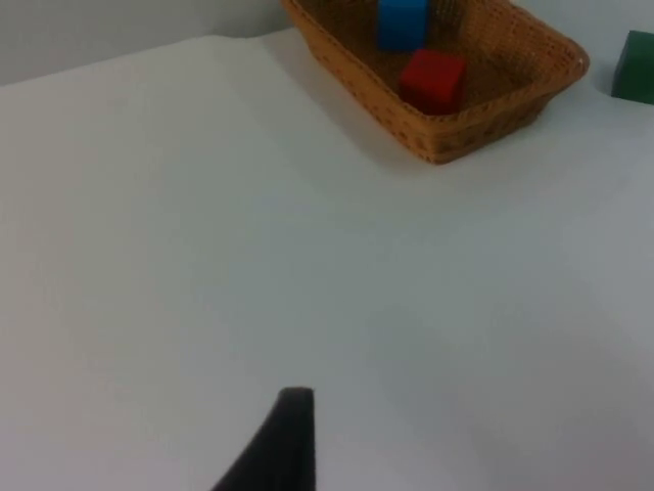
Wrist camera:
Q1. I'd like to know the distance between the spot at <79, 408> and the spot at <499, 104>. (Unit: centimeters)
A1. 40.3

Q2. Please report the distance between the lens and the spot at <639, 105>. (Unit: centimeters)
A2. 63.5

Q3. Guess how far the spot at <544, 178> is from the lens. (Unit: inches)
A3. 22.4

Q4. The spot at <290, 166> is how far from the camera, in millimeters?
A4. 585

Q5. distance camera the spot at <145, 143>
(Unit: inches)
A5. 24.0

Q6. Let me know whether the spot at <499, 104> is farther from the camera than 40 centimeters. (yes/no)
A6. Yes

